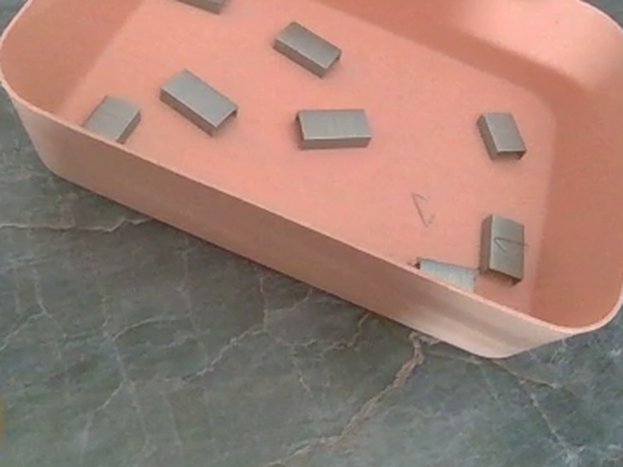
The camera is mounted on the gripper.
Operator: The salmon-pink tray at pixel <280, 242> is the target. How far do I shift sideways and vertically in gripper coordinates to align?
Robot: 0.9 centimetres left, 3.2 centimetres down
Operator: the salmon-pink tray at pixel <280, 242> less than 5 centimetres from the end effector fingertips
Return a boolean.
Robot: false
